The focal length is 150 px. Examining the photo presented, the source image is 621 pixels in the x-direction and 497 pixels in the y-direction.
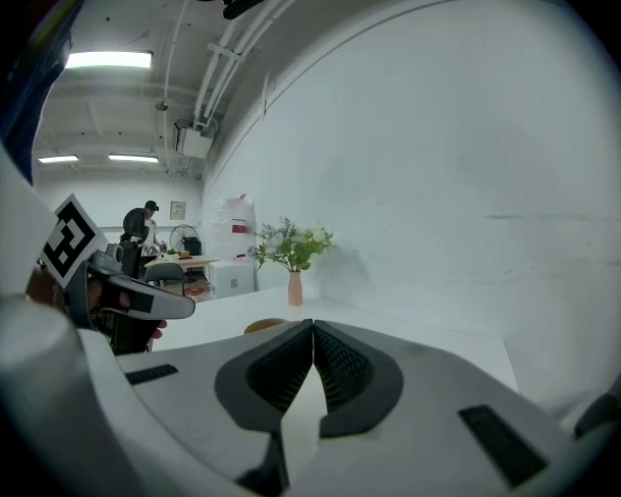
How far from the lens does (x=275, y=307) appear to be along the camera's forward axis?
562 millimetres

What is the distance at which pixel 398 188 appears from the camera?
1.349 ft

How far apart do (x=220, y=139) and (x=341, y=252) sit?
346.5 centimetres

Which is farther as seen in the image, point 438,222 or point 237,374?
point 438,222

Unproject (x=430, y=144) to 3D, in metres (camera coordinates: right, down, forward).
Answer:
(0.343, -0.302, 0.323)

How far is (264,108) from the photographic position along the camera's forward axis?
1.072 meters

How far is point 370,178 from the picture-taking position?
476 mm

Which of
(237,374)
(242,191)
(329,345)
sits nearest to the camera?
(237,374)

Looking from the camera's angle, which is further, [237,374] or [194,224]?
[194,224]

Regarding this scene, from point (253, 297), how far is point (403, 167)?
74.9 cm

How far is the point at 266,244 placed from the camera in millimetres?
523

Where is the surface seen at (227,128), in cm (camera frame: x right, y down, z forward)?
(-143.3, -205.1, 207.0)

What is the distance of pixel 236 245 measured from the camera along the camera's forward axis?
1.108 m

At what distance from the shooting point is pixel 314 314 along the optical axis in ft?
1.650

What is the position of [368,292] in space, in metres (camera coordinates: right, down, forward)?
(0.199, 0.154, 0.503)

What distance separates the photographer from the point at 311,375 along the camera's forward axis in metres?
0.239

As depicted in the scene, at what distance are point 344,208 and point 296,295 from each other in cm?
38.1

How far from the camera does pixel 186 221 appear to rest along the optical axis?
4222 millimetres

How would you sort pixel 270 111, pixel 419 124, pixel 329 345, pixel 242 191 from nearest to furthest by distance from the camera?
pixel 329 345 < pixel 419 124 < pixel 270 111 < pixel 242 191

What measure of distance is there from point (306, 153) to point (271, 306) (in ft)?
2.372

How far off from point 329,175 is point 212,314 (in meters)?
0.695

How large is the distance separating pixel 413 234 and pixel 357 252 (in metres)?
0.196

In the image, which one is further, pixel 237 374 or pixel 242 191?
pixel 242 191
